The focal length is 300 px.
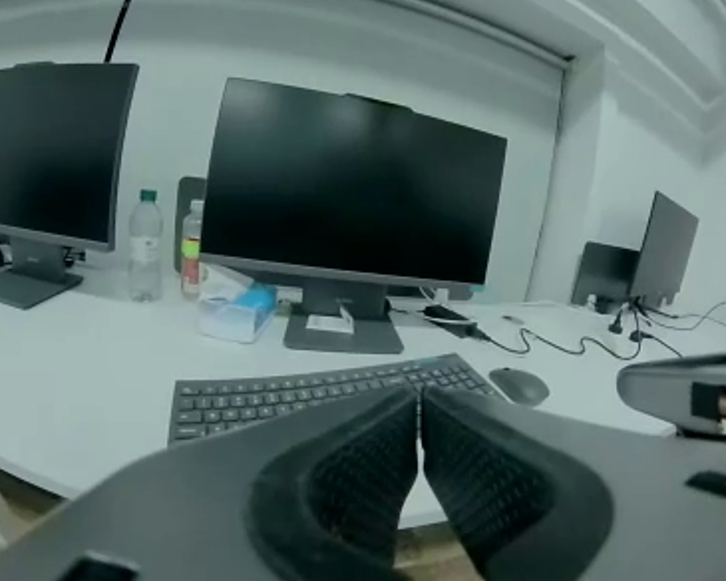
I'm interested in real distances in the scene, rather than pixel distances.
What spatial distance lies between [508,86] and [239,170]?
103.9 centimetres

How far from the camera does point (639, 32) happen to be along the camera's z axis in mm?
643

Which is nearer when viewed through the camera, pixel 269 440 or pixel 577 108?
pixel 269 440

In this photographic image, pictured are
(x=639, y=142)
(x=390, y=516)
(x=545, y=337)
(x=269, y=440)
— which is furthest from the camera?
(x=639, y=142)

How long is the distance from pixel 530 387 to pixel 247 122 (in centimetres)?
63.3

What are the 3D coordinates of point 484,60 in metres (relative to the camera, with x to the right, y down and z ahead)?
(0.429, -0.850, 0.853)

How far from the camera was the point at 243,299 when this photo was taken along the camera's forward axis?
51.2cm

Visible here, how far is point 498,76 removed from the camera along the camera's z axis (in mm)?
876

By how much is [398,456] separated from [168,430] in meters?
0.313

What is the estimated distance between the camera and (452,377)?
1.459ft

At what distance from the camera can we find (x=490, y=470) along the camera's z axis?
0.242 feet

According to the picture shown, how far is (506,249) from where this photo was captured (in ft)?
3.599

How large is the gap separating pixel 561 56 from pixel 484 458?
1.500 metres

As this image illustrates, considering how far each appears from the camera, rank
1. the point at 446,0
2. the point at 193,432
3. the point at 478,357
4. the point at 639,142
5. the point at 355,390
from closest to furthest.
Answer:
1. the point at 193,432
2. the point at 355,390
3. the point at 478,357
4. the point at 446,0
5. the point at 639,142

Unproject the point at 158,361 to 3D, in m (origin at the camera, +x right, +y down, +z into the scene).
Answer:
(-0.297, 0.108, 0.408)

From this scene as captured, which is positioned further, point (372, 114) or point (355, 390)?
point (372, 114)

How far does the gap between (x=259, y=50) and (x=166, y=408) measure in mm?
1016

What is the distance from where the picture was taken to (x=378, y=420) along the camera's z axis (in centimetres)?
9.0

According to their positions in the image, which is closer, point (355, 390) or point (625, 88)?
point (355, 390)

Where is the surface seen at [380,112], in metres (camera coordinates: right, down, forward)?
(0.024, -0.310, 0.468)

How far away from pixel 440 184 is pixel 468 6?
86.6 cm

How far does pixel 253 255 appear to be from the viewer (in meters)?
0.510

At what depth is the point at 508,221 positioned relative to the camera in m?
1.062
